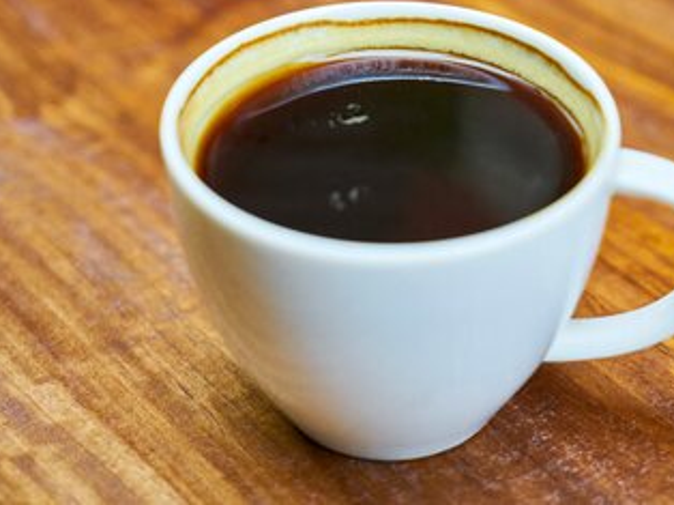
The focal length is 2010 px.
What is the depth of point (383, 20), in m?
0.422
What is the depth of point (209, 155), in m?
0.396
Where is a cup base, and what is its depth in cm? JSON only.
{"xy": [396, 450], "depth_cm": 39.8}
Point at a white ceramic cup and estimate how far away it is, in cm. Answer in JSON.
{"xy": [432, 295], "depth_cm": 35.8}
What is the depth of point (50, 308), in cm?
43.7
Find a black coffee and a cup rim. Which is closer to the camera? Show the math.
Black coffee: at (391, 149), depth ~ 40.0 cm
Cup rim: at (387, 250), depth ~ 35.4 cm
Depths: 35.4 < 40.0
Closer: cup rim
